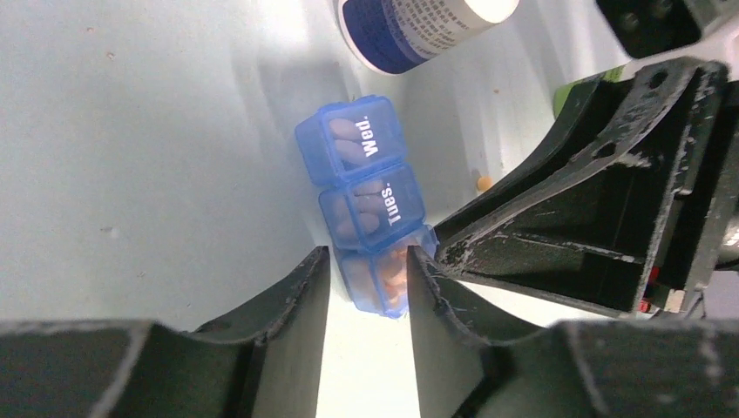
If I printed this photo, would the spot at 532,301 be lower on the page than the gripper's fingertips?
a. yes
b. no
a

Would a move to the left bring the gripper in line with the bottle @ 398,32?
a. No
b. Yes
a

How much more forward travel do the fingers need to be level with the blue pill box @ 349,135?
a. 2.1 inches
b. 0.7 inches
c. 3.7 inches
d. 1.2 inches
d

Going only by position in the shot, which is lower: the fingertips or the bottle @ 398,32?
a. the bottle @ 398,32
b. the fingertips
b

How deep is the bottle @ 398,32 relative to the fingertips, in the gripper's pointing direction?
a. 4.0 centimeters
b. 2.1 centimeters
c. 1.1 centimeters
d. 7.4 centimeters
d

